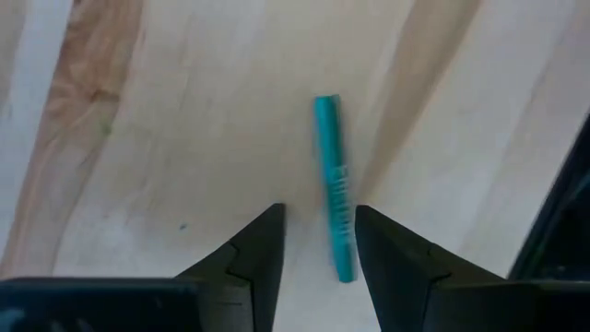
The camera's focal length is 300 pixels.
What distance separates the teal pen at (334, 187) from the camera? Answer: 0.102 metres
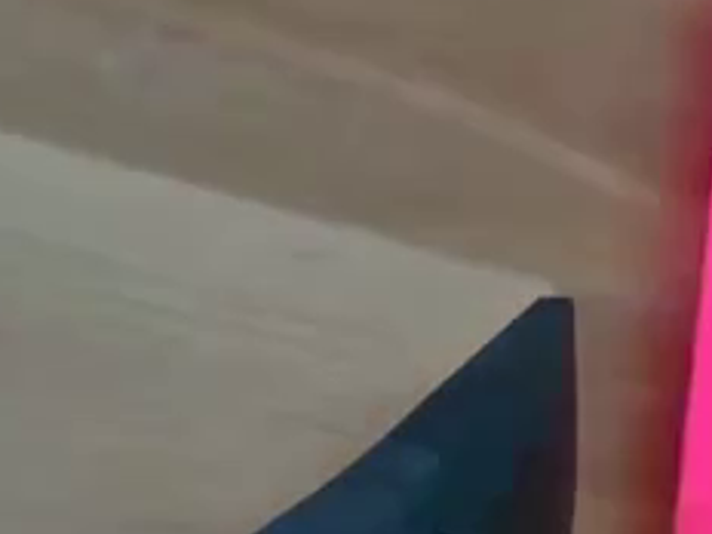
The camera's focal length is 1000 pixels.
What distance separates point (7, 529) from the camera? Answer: 0.122 metres
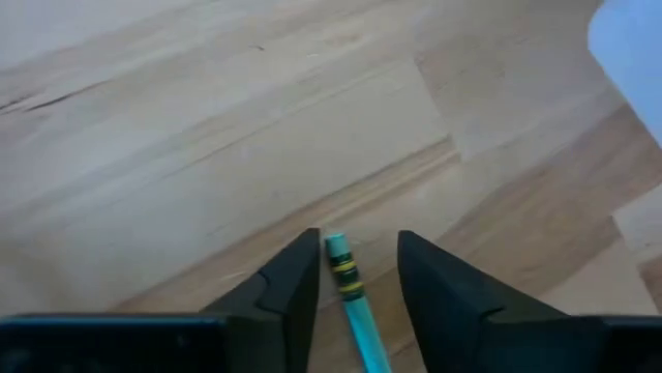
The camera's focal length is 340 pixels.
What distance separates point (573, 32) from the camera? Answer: 0.130 metres
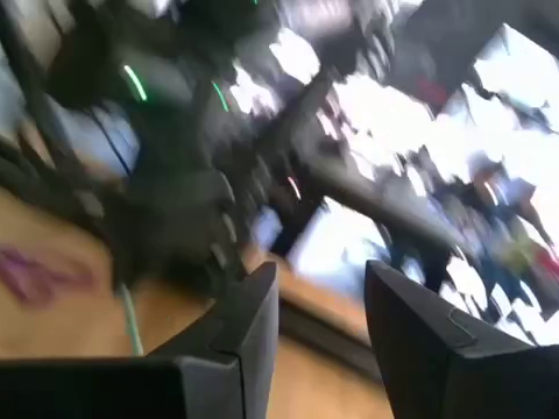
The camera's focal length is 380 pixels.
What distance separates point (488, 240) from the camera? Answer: 2.198 metres
